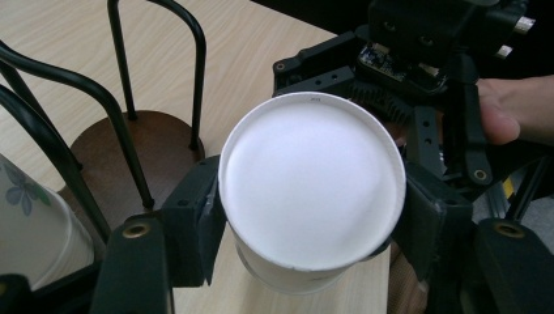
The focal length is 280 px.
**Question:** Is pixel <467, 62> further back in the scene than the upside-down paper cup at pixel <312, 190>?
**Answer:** yes

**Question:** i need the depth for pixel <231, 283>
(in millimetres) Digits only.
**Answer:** 206

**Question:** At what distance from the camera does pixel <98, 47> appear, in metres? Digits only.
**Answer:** 0.320

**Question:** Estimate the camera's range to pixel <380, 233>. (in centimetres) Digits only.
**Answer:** 7.6

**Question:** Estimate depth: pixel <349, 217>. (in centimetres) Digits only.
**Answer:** 7.8

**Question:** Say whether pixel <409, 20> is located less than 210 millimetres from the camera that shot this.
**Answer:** yes

